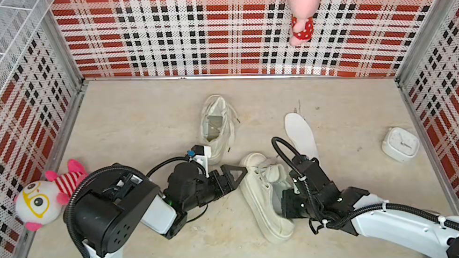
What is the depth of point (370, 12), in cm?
108.5
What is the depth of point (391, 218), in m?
0.551
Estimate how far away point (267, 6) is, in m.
1.065
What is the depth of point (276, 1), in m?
1.055
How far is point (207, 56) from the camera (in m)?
1.237
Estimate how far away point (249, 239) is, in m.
0.871
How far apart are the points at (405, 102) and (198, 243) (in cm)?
88.1
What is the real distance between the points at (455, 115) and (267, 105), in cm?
55.3
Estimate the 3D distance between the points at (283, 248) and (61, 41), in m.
0.936
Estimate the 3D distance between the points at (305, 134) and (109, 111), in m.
0.657
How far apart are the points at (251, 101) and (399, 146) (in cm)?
47.6
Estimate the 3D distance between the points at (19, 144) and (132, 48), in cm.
46.7
